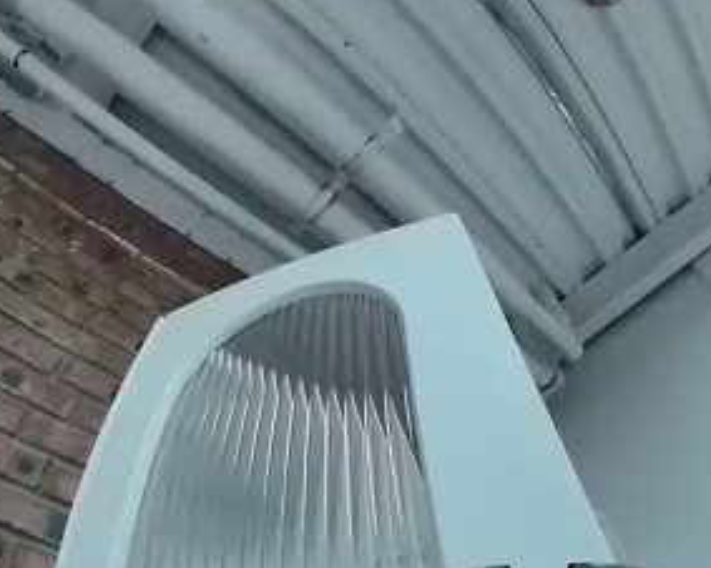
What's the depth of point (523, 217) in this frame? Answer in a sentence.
Looking through the camera, point (523, 217) is about 4.6 feet away.
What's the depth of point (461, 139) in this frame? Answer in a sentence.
Looking through the camera, point (461, 139) is about 4.2 feet away.
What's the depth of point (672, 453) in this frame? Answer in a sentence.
Looking through the camera, point (672, 453) is about 2.7 feet away.
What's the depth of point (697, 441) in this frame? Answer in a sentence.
Looking through the camera, point (697, 441) is about 2.6 feet away.
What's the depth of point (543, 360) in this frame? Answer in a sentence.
Looking through the camera, point (543, 360) is about 4.1 feet away.
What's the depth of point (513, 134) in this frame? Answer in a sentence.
Looking through the camera, point (513, 134) is about 4.2 feet away.
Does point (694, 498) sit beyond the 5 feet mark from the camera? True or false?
False
